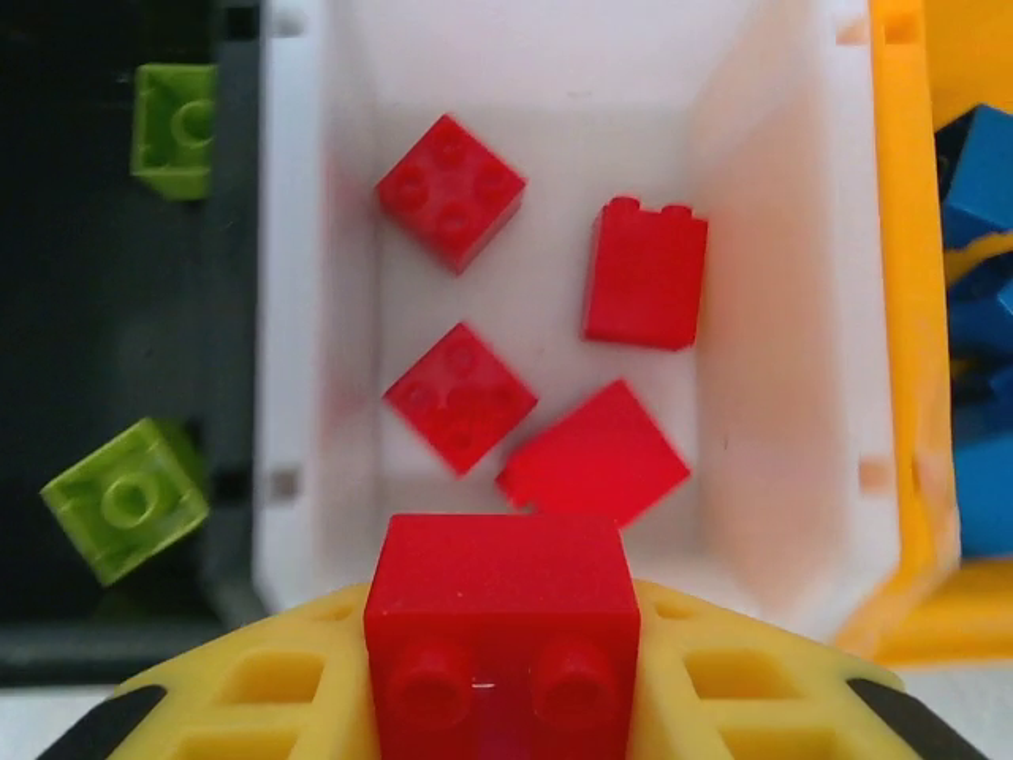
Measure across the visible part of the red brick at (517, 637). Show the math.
Physical size ≈ 3.0 cm
Edge pixels: (366, 637), (638, 637)
Size in the image = 638 − 366 = 272 px
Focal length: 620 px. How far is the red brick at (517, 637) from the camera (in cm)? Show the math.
Depth = focal length × physical size ÷ size in the image = 620 × 3.0 ÷ 272 = 6.8 cm
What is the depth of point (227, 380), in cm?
11.5
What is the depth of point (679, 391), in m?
0.20
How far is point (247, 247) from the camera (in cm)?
11.7
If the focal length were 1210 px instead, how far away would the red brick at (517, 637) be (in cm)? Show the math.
Depth = focal length × physical size ÷ size in the image = 1210 × 3.0 ÷ 272 = 13.3 cm
